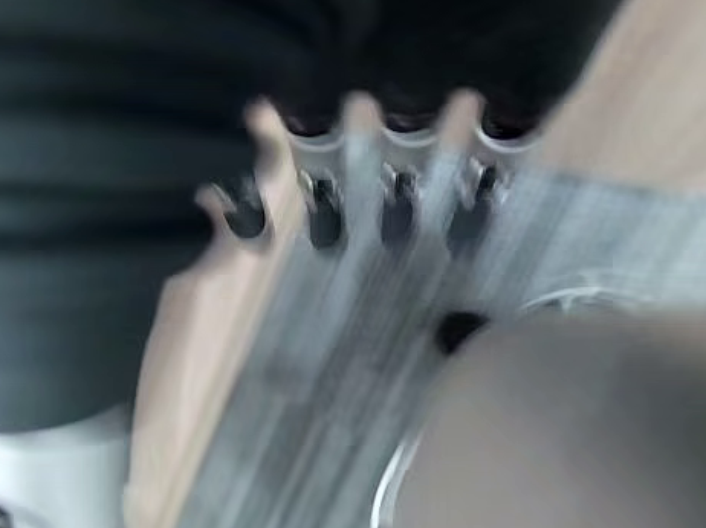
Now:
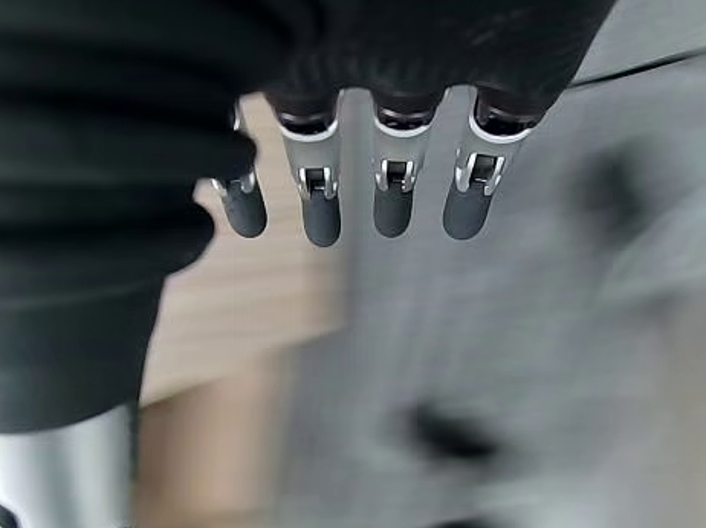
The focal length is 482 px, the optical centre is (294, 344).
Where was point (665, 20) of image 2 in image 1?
[666, 230]
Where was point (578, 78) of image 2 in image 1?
[579, 255]
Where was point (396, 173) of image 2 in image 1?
on the gripper
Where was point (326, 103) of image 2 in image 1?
on the gripper
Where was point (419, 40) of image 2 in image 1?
on the gripper
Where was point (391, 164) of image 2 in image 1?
on the gripper
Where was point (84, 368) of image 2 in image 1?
on the gripper
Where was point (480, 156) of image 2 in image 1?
on the gripper
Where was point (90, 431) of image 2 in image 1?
on the gripper
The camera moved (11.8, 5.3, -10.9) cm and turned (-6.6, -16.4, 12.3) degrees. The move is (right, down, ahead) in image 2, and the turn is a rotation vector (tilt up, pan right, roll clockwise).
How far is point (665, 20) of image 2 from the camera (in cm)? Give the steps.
Same point in image 1: (666, 230)
Lens distortion: small
Without the rotation = (666, 230) rotated by (6.6, 16.4, -12.3) degrees = (931, -11)
Disparity in x = 931 − 665 = 266 px
Pixels from centre = 931 − 294 = 637 px
Depth = (focal length × move right − pixels from centre × move ahead) ÷ disparity = (482 × 11.8 − 637 × (-10.9)) ÷ 266 = (5687.6 − (-6943.3)) ÷ 266 = 12630.9 ÷ 266 = 47.5 cm
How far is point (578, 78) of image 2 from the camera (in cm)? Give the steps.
Same point in image 1: (579, 255)
Lens distortion: small
Without the rotation = (579, 255) rotated by (6.6, 16.4, -12.3) degrees = (785, 69)
Disparity in x = 785 − 578 = 207 px
Pixels from centre = 785 − 294 = 491 px
Depth = (focal length × move right − pixels from centre × move ahead) ÷ disparity = (482 × 11.8 − 491 × (-10.9)) ÷ 207 = (5687.6 − (-5351.9)) ÷ 207 = 11039.5 ÷ 207 = 53.3 cm
